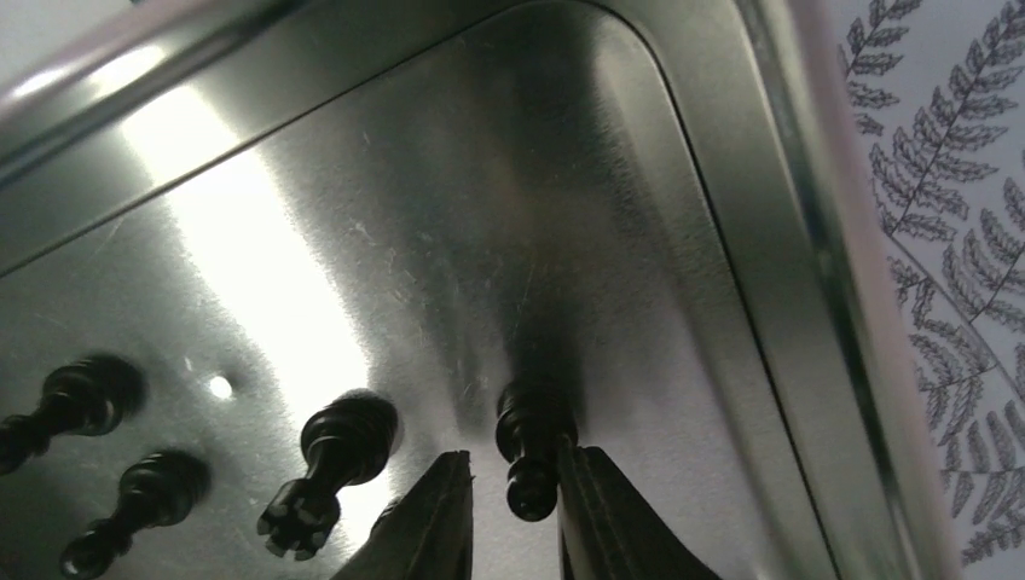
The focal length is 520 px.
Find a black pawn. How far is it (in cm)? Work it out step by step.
Location: (94, 387)
Opposite edges: (51, 375), (75, 434)
Size in pixels = √((75 − 51)² + (434 − 375)²) = 64 px
True size ≈ 1.3 cm
Distance from the camera = focal length × true size ÷ size in pixels = 520 × 1.3 ÷ 64 = 10.6 cm
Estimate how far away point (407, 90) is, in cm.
8.7
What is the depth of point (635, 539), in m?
0.061
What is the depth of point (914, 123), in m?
0.088
